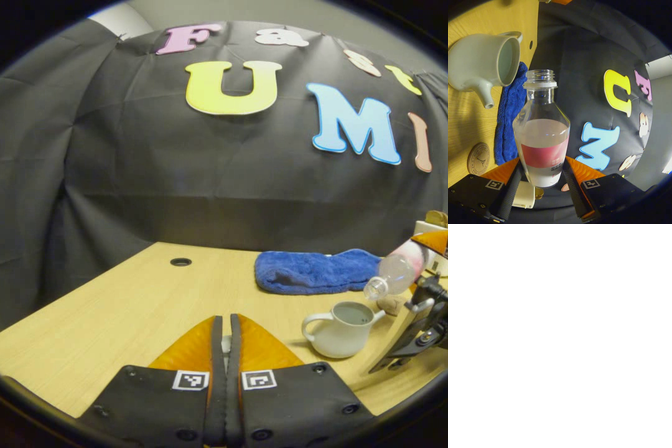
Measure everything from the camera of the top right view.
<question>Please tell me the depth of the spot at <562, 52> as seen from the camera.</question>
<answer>49.2 centimetres.</answer>
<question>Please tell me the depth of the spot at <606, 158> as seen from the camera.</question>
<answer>55.3 centimetres.</answer>
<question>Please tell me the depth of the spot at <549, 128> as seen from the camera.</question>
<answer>7.5 centimetres.</answer>
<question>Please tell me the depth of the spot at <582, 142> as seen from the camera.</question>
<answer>50.9 centimetres.</answer>
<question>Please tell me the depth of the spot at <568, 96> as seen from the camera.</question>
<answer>51.3 centimetres.</answer>
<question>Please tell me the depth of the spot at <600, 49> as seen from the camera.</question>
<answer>55.6 centimetres.</answer>
